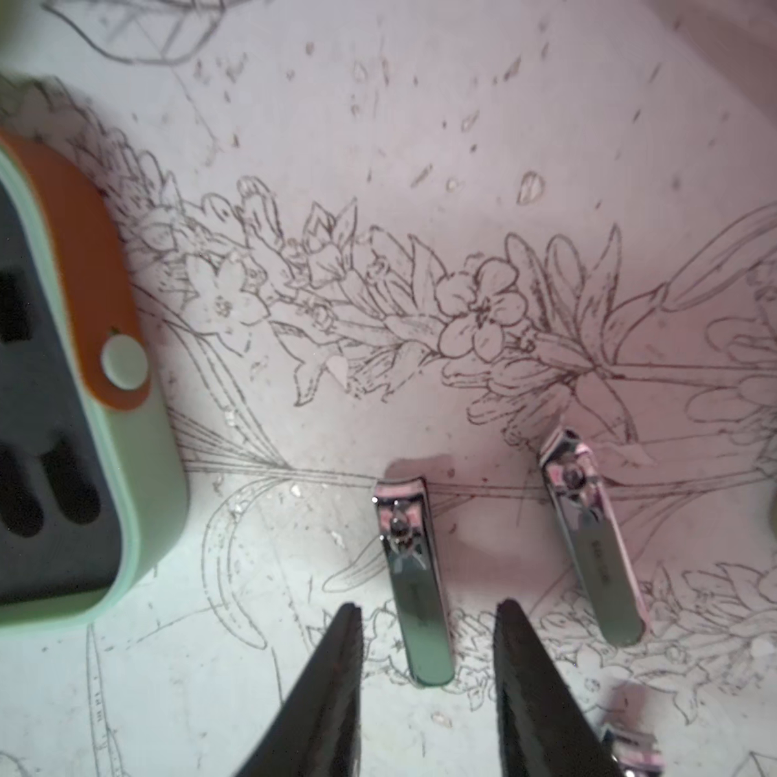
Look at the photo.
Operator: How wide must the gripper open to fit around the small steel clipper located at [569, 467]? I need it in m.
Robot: 0.011 meters
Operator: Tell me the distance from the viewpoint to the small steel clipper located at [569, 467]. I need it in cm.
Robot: 9.5 centimeters
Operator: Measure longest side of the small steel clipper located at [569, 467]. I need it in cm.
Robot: 5.6 centimeters
